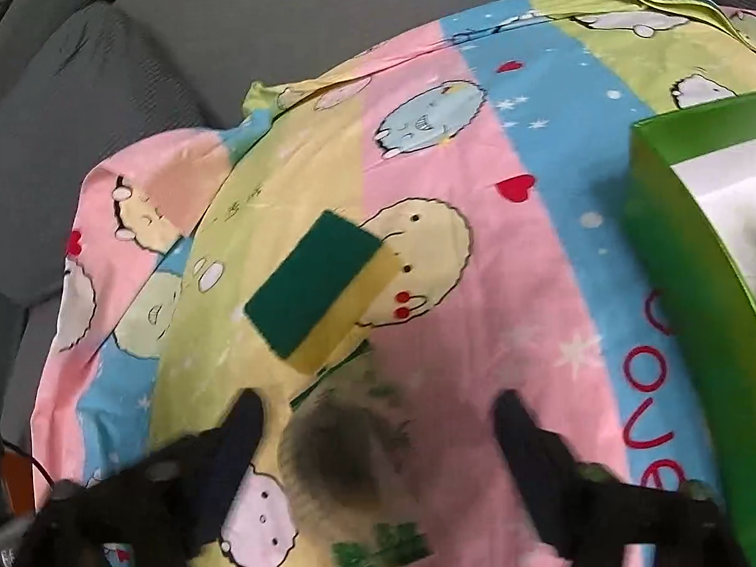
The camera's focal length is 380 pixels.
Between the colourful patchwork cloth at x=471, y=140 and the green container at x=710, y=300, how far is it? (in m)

0.201 metres

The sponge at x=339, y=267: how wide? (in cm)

8.6 centimetres

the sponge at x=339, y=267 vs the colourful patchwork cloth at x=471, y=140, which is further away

the colourful patchwork cloth

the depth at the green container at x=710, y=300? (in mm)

101 millimetres

